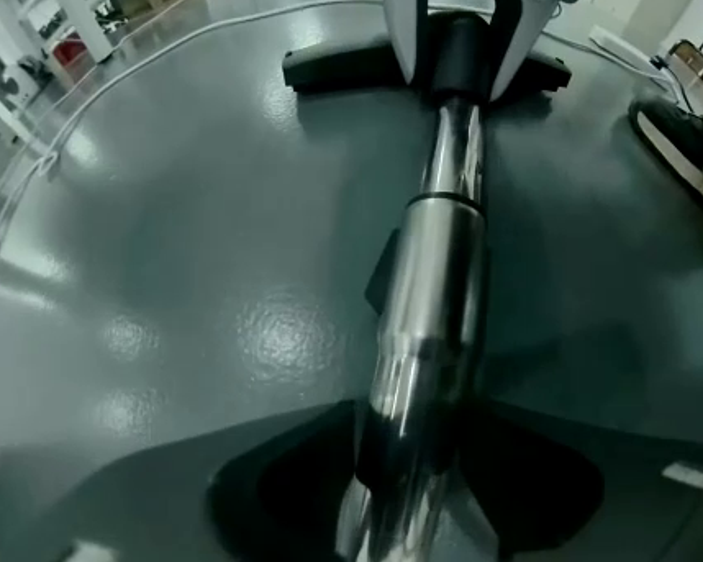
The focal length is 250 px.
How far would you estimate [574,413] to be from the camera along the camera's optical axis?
0.094 m

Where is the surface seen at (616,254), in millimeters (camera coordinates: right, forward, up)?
(193, 117, 21)

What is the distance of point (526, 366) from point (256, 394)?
0.144 meters

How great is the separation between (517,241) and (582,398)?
10.6 cm

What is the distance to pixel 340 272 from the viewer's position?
136 mm

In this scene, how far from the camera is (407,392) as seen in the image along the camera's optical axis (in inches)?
3.28

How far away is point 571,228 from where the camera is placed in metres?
0.128

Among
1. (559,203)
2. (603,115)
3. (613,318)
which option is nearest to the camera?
(613,318)

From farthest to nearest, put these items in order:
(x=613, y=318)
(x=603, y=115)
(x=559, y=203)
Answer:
(x=603, y=115), (x=559, y=203), (x=613, y=318)

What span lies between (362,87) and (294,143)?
87 mm

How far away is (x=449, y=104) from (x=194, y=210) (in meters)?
0.185

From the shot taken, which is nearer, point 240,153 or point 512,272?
point 512,272

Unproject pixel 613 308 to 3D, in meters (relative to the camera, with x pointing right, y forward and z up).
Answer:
(0.172, 0.107, -0.019)

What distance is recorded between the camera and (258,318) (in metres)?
0.134

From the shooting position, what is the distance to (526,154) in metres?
0.151

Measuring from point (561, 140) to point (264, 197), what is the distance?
0.252 metres

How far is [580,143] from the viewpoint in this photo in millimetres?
151

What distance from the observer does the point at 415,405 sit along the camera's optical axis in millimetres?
81

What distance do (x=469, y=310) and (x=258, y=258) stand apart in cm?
11.8

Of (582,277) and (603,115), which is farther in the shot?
(603,115)

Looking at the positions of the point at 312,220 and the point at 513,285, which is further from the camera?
the point at 312,220

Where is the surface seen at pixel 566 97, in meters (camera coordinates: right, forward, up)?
(0.228, 0.171, 0.213)

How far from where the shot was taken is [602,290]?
0.112 m
